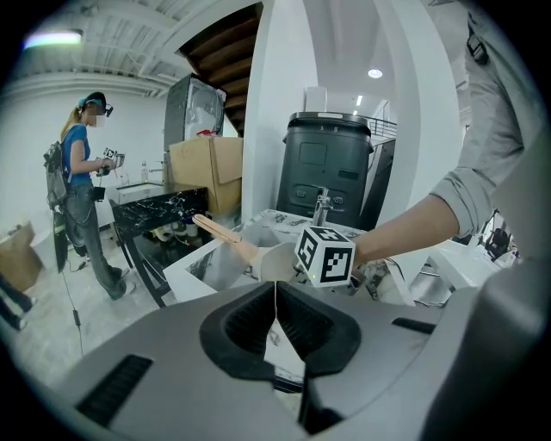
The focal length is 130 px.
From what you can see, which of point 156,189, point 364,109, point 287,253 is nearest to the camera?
point 287,253

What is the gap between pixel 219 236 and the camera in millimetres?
305

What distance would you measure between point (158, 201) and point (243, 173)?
0.548 metres

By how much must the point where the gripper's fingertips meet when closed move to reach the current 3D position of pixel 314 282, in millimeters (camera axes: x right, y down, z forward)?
(46, 39, 59)

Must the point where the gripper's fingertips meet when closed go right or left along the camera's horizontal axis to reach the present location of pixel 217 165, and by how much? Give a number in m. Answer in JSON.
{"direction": "left", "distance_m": 0.333}

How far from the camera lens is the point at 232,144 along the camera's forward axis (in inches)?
27.98

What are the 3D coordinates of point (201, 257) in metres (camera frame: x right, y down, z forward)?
(-0.155, 0.082, 0.244)

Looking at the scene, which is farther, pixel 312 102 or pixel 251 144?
pixel 312 102

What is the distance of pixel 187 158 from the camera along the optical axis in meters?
0.718

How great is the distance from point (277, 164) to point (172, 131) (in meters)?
1.332

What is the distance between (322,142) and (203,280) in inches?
34.04

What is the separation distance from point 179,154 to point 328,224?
103.6cm

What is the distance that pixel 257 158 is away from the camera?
2.705 feet

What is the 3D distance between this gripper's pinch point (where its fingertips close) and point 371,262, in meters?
0.367

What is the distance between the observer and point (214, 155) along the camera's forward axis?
0.629 m

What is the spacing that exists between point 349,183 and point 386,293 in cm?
65.7

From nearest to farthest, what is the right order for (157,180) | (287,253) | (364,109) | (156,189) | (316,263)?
1. (316,263)
2. (287,253)
3. (156,189)
4. (157,180)
5. (364,109)

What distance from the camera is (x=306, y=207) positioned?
85.1cm

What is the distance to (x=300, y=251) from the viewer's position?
0.733ft

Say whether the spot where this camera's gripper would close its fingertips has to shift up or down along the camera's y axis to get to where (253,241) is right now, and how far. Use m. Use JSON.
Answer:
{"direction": "down", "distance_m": 0.034}

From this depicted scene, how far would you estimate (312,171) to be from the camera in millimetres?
777

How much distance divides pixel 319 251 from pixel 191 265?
234 mm

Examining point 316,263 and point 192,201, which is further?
point 192,201

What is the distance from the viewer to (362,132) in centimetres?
61.9

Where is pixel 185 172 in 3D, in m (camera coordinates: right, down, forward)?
(-0.635, -0.317, 0.780)

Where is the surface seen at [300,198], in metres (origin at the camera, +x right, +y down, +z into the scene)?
(0.164, -0.129, 0.853)

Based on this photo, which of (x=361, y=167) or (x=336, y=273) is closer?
(x=336, y=273)
